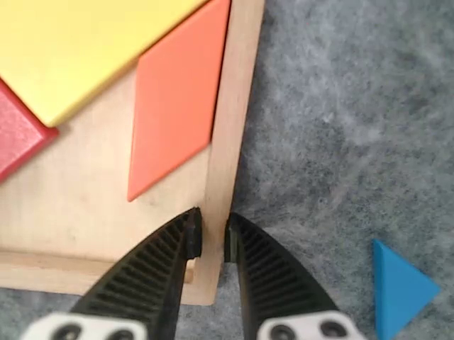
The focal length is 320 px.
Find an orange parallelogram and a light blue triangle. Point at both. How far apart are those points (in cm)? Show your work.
Orange parallelogram: pixel (175, 117), depth ≈ 10.7 cm
Light blue triangle: pixel (399, 290), depth ≈ 13.1 cm
Difference across the image ≈ 11.0 cm
Depth difference = 13.1 - 10.7 = 2.4 cm
Total distance = √(difference across the image² + depth difference²) = √(11.0² + 2.4²) = 11.3 cm
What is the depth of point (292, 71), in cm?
11.1
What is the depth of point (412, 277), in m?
0.129
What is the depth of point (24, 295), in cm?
12.9
